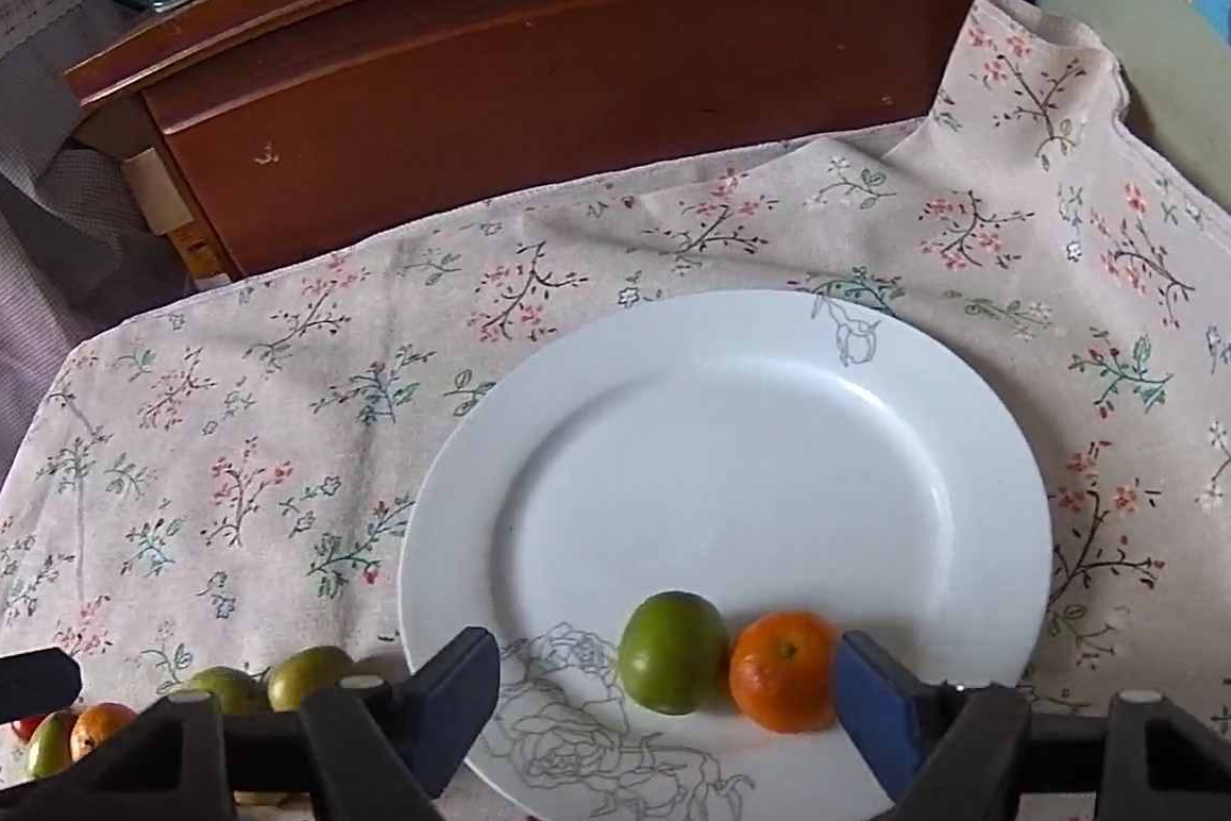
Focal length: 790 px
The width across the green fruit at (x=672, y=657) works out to 3 centimeters.
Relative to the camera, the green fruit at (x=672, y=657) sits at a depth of 20 centimeters.
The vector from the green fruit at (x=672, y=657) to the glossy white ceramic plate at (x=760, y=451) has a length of 9 centimeters.
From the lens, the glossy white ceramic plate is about 27 centimeters away.
